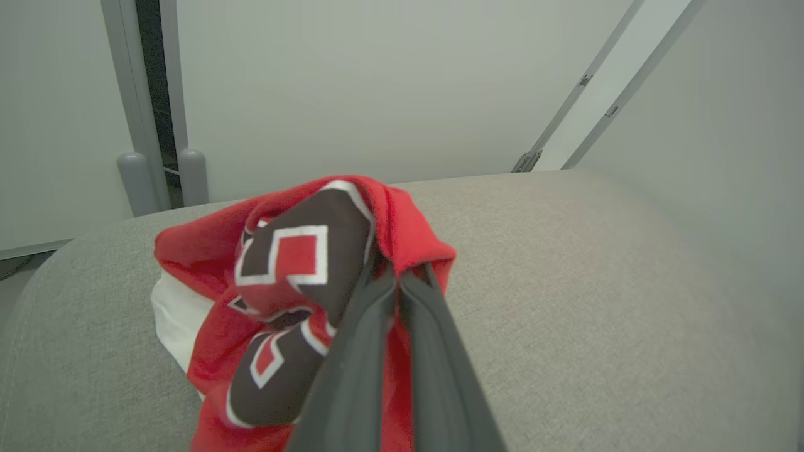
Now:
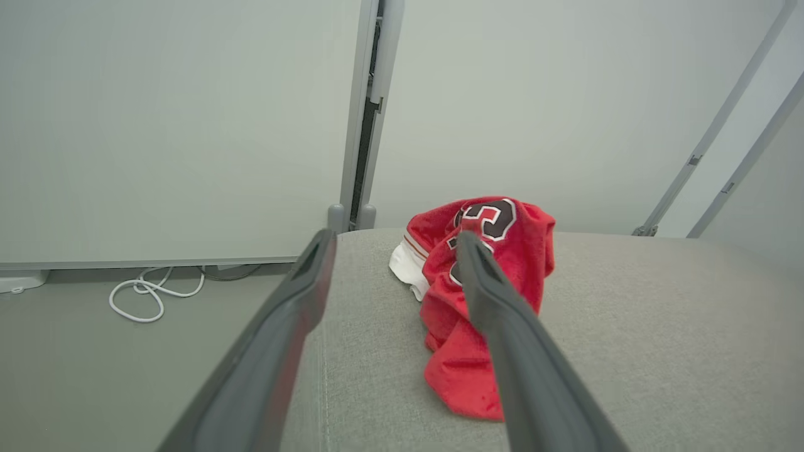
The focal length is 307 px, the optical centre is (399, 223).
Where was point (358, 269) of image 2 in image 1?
[89, 332]
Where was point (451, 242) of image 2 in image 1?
[239, 305]
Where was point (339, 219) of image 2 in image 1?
[142, 173]
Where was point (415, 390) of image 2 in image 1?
out of view
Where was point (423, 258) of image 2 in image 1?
[214, 301]
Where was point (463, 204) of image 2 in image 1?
[250, 215]
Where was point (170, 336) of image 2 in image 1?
out of view
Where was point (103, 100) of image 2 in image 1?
out of view
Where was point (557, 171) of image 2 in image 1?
[450, 92]
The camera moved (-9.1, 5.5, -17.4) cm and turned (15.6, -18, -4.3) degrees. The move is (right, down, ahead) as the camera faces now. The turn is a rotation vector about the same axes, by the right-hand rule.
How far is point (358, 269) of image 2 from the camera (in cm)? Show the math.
In image 1: (89, 332)
Lens distortion: too large to triangulate
Depth ≈ 39.1 cm
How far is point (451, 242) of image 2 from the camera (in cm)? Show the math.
In image 1: (239, 305)
Lens distortion: small
Corrected for the turn = (239, 305) rotated by (-15.6, 18, 4.3) degrees = (329, 380)
Disparity in y = 380 − 242 = 138 px
Pixels from centre = 380 − 223 = 157 px
Depth = (focal length × move down − pixels from centre × move ahead) / disparity = (307 × 5.5 − 157 × (-17.4)) / 138 = (1688.5 − (-2731.8)) / 138 = 4420.3 / 138 = 32.0 cm
